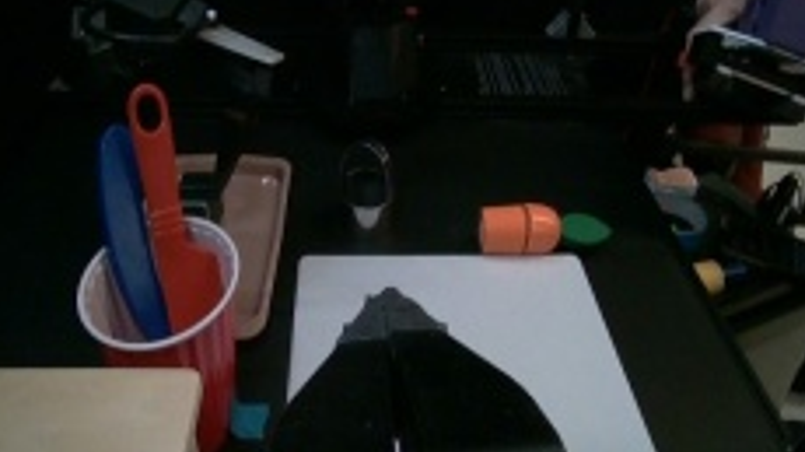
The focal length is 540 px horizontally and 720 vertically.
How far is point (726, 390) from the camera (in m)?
0.397
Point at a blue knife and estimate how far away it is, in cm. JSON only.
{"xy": [127, 222], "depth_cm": 32.5}
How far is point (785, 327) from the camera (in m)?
0.716
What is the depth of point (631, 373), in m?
0.408
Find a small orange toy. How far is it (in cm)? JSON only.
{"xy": [526, 229], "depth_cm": 47.7}
